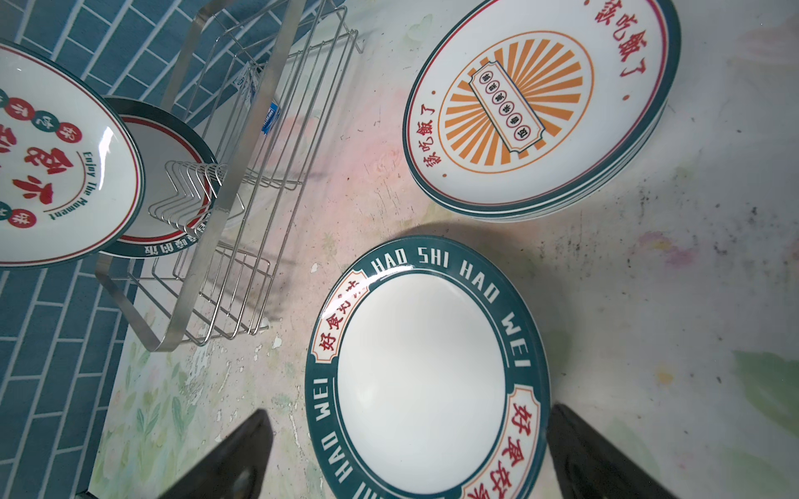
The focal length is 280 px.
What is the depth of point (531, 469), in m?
0.15
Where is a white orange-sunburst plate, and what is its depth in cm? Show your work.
Location: (570, 59)
Opposite edges: (406, 108), (659, 108)
Apparent span = 659 − 406 = 253 px
Real span ≈ 17.5 cm
Distance = focal length × real span / apparent span = 280 × 17.5 / 253 = 19.4 cm
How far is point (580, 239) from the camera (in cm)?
19.5
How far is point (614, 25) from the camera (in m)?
0.18
